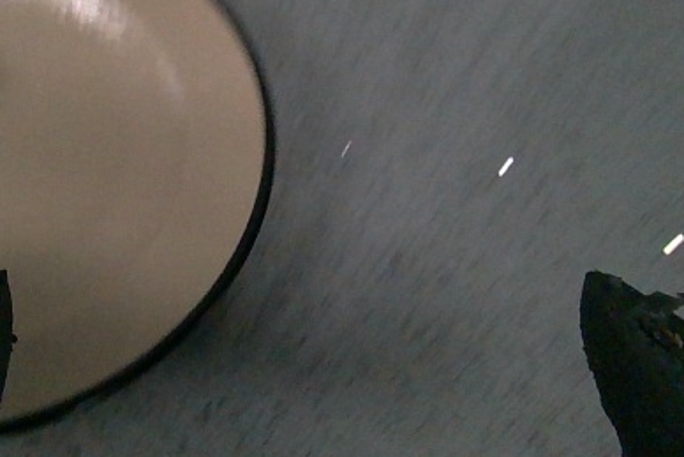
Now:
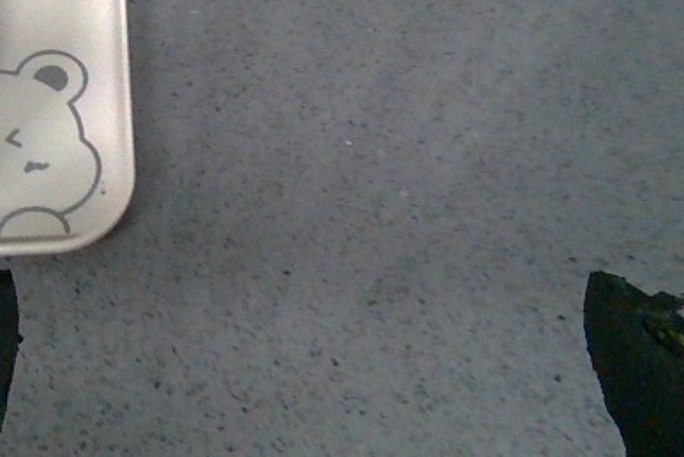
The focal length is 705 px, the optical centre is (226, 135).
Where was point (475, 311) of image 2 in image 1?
[476, 40]
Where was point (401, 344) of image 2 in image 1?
[411, 46]
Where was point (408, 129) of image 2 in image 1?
out of view
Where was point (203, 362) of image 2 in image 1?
[252, 21]
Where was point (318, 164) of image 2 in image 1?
out of view
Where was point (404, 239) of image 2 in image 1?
out of view
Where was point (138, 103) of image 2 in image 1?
out of view
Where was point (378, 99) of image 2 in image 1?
out of view
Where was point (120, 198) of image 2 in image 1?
out of view
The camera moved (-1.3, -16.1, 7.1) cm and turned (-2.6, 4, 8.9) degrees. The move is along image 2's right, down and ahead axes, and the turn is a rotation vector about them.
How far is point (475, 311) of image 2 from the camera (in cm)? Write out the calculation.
Match in image 1: (476, 40)
Lens distortion: small
Corrected for the turn = (476, 40) rotated by (2.6, -4, -8.9) degrees = (404, -24)
Parallax in y = -24 − 311 = -335 px
Pixels from centre = -24 − 135 = -159 px
Depth = (focal length × move down − pixels from centre × move ahead) ÷ parallax = (705 × (-16.1) − (-159) × 7.1) ÷ (-335) = (-11350.5 − (-1128.9)) ÷ (-335) = -10221.6 ÷ (-335) = 30.5 cm
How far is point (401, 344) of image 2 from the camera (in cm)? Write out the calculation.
Match in image 1: (411, 46)
Lens distortion: small
Corrected for the turn = (411, 46) rotated by (2.6, -4, -8.9) degrees = (342, -9)
Parallax in y = -9 − 344 = -353 px
Pixels from centre = -9 − 135 = -144 px
Depth = (focal length × move down − pixels from centre × move ahead) ÷ parallax = (705 × (-16.1) − (-144) × 7.1) ÷ (-353) = (-11350.5 − (-1022.4)) ÷ (-353) = -10328.1 ÷ (-353) = 29.3 cm
